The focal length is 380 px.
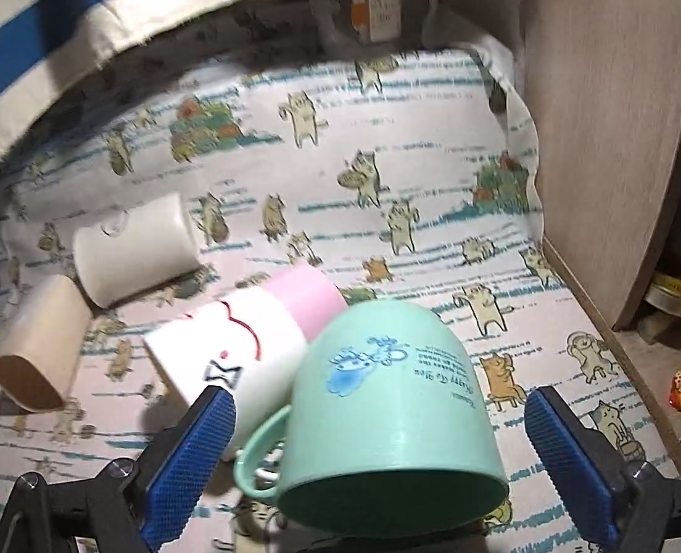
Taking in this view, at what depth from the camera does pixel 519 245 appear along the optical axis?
30.8cm

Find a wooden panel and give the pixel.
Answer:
(609, 114)

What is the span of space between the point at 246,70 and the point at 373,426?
348 mm

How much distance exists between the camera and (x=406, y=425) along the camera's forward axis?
0.111m

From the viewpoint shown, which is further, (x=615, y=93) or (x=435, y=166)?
(x=435, y=166)

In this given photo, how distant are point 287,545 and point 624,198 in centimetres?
28.2

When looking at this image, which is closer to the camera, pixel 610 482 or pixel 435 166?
pixel 610 482

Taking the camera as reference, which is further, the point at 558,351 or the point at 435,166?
the point at 435,166

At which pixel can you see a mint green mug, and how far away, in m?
(400, 416), 0.114 m

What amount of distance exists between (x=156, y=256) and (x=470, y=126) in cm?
31.1

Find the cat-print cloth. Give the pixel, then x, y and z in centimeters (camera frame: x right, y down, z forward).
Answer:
(381, 176), at (3.7, -9.2, 33.8)

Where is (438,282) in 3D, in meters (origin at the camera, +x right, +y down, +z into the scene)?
(0.077, 0.004, 0.293)

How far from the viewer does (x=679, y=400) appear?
156 millimetres

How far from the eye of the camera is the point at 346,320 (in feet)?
0.535

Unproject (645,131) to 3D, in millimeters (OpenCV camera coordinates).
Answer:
(171, -86, 152)

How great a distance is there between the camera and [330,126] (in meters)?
0.325

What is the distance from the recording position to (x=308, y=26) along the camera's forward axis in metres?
0.393

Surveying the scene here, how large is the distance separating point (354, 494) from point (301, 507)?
33mm

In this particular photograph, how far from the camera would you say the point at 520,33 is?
10.64 inches

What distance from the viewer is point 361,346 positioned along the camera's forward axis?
0.144 metres
